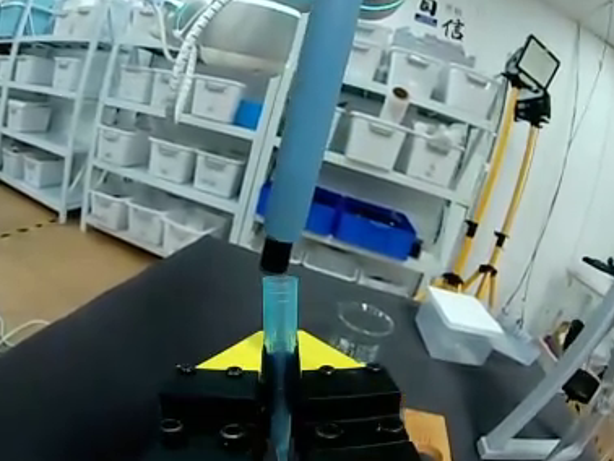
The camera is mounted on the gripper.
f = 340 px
the point at (207, 182) z-depth	1.95 m
which farther the point at (263, 107) vs the point at (353, 193)	the point at (353, 193)
front-most of the point at (150, 81), the point at (549, 275)	the point at (150, 81)
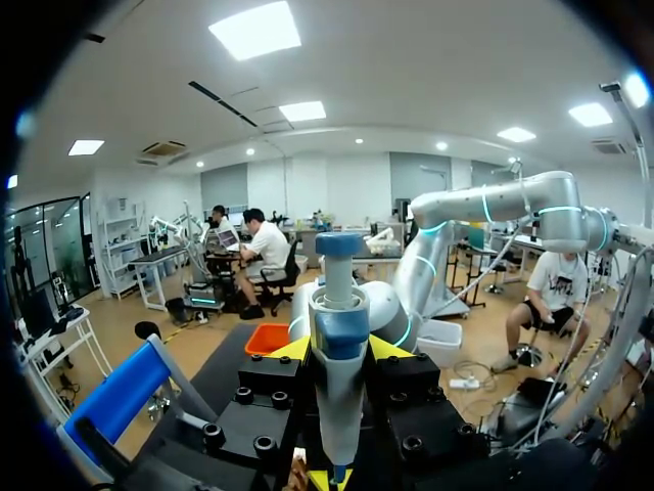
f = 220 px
the point at (316, 119) z-depth	2.99 m
which farther the point at (455, 369) vs the point at (232, 126)	the point at (232, 126)
front-most of the point at (447, 331), the point at (305, 98)	the point at (447, 331)
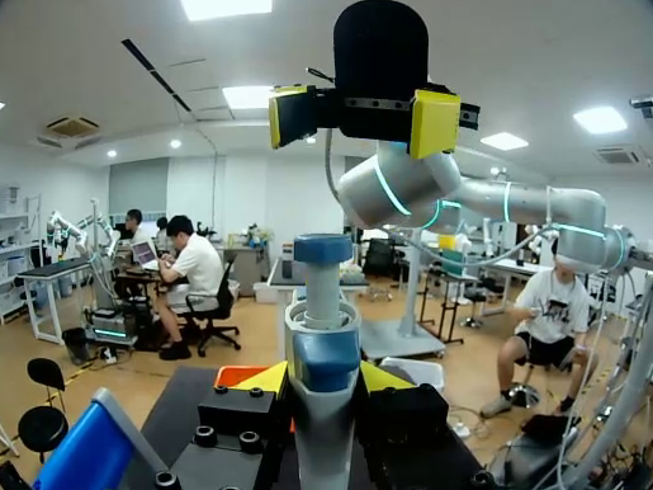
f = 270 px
the point at (132, 86) z-depth	1.89 m
which farther the point at (426, 358) vs the point at (430, 59)	the point at (426, 358)
front-most of the point at (340, 53), the point at (251, 80)	the point at (340, 53)
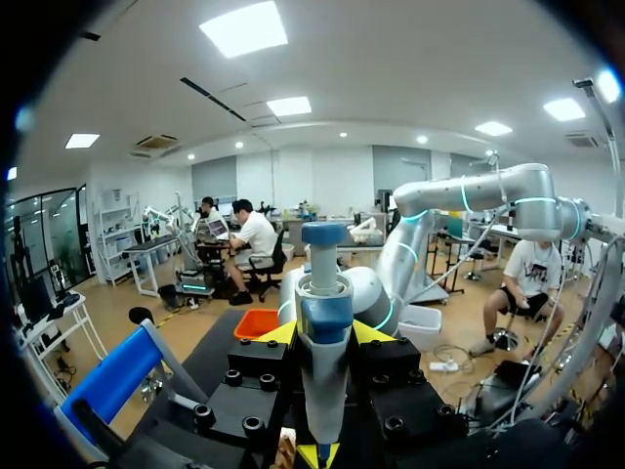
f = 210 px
the point at (262, 164) z-depth	5.03 m
which farther the point at (212, 301) vs the point at (495, 264)	the point at (495, 264)
front-most of the point at (199, 108), the point at (411, 132)	the point at (199, 108)
